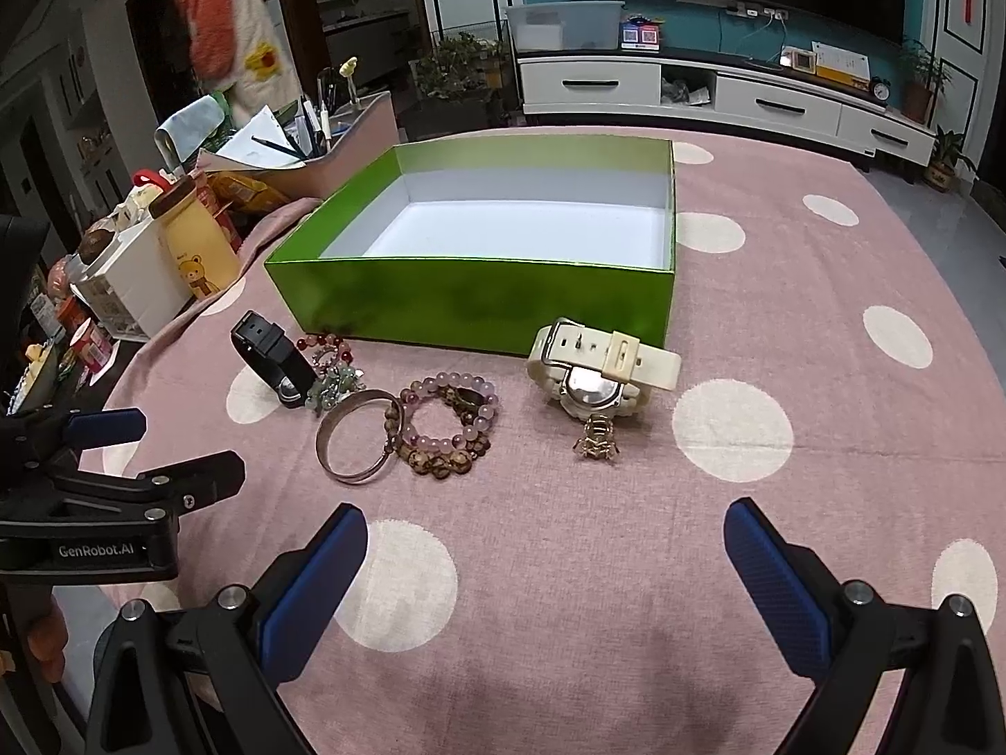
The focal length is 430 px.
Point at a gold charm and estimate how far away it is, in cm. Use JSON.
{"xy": [598, 444], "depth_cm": 21.7}
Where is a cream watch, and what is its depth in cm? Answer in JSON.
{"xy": [594, 390], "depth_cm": 22.6}
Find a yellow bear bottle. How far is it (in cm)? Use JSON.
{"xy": [206, 262], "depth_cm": 34.3}
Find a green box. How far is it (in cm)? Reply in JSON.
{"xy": [456, 243], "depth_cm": 35.6}
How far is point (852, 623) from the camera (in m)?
0.054
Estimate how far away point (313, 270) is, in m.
0.243
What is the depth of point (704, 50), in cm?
146.3
